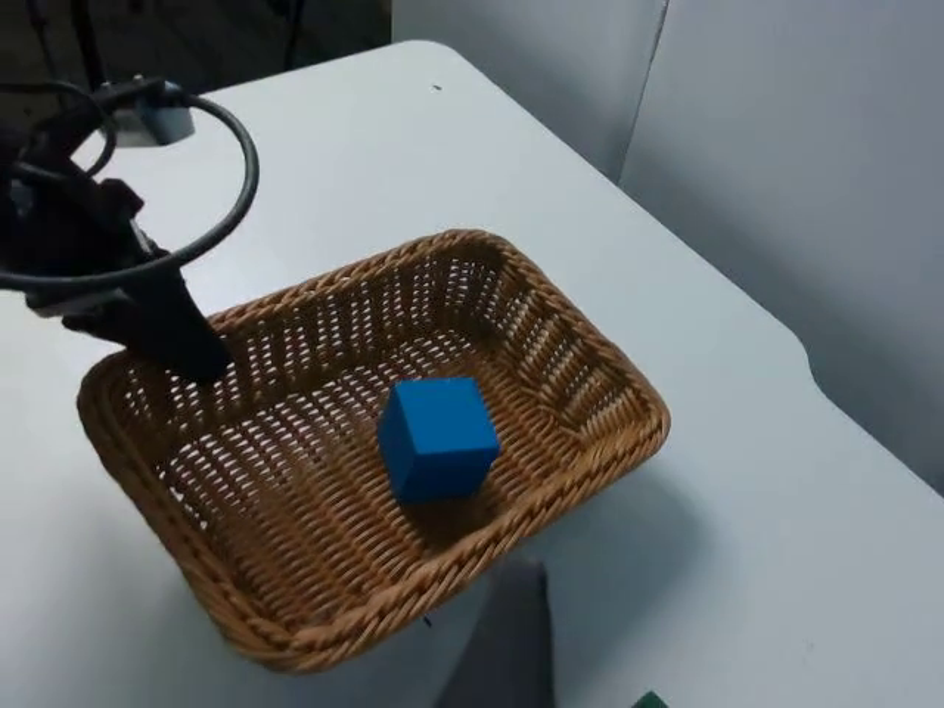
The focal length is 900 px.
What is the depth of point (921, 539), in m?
0.58
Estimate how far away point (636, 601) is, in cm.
52.8
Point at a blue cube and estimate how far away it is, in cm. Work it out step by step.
Location: (437, 438)
Opposite edges: (430, 379), (446, 497)
Apparent size = √((446 - 430)² + (497 - 379)²) = 119 px
Physical size ≈ 7.2 cm
Depth = focal length · physical size / apparent size = 900 · 7.2 / 119 = 54.5 cm
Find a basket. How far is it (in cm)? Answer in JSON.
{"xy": [254, 472], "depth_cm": 54.1}
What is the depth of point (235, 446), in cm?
55.1
